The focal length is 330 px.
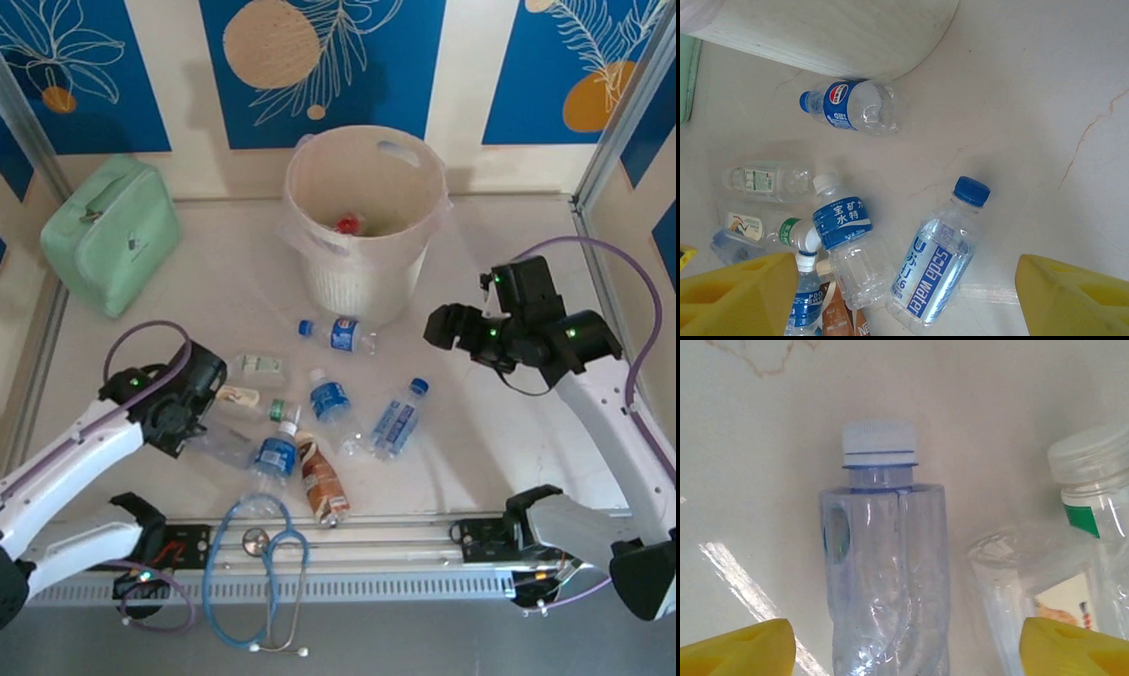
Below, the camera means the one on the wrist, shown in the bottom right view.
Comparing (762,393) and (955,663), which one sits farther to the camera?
(955,663)

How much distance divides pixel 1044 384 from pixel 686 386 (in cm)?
18.3

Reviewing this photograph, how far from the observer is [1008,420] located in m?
0.184

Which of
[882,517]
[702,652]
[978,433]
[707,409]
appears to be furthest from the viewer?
[978,433]

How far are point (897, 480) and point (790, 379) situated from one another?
2.99 inches

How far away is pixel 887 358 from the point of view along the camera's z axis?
164 mm

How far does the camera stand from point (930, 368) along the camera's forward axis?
6.68 inches

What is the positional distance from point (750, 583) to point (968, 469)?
5.11 inches

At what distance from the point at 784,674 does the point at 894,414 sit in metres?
0.126

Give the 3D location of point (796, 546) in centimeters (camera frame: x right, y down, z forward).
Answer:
(-5.5, 2.0, 16.5)

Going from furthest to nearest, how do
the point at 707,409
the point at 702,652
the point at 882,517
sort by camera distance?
1. the point at 707,409
2. the point at 882,517
3. the point at 702,652

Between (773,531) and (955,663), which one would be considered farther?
(955,663)

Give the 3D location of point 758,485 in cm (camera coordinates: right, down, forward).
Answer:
(-7.1, -1.1, 15.7)

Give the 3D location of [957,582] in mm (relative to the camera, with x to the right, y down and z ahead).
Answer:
(31, 43, 189)

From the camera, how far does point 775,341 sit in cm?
15.1

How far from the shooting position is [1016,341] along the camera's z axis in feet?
0.589

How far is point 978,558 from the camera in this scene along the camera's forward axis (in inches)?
7.35

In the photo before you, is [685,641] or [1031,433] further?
[1031,433]

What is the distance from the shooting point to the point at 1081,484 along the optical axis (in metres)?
0.153

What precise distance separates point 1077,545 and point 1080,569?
0.012 m

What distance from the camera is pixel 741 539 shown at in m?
0.158

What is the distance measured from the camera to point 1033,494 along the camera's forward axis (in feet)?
0.634
